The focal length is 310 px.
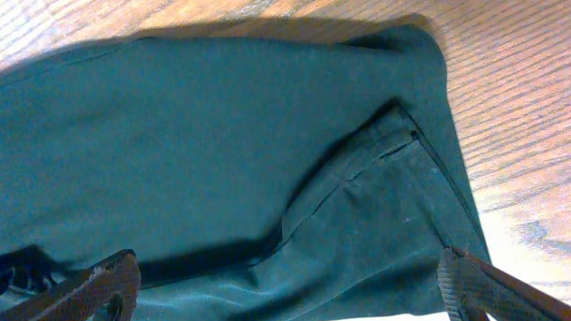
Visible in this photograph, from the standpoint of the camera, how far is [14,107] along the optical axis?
0.870ft

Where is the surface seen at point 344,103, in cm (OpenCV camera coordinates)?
(3.9, -3.8, 20.3)

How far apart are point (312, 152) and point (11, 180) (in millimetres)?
296

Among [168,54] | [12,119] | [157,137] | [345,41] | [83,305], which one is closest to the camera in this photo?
[83,305]

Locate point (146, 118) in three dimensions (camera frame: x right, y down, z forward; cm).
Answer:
(-11.0, -3.4, 24.1)

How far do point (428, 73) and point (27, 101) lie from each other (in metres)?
0.320

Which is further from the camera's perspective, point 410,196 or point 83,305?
point 410,196

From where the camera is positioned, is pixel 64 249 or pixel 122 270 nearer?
pixel 122 270

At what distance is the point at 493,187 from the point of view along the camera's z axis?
197 millimetres

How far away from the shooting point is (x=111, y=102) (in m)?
0.244

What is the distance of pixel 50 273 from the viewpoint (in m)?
0.314

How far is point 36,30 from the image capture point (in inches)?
9.44

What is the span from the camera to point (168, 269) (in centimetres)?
28.5

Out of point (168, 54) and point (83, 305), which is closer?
point (83, 305)

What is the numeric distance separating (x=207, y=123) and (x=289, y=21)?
3.66 inches

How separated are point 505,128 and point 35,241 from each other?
0.429 m

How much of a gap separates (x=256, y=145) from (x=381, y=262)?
0.423 ft

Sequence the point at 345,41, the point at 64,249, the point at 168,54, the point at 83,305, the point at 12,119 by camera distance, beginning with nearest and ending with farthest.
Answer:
1. the point at 83,305
2. the point at 345,41
3. the point at 168,54
4. the point at 12,119
5. the point at 64,249

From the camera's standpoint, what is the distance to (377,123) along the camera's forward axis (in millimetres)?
201

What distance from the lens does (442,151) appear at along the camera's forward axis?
197 millimetres

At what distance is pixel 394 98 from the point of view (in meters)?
0.194

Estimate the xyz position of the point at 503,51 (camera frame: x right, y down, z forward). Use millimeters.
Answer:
(125, -63, 173)

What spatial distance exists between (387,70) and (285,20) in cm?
7.3
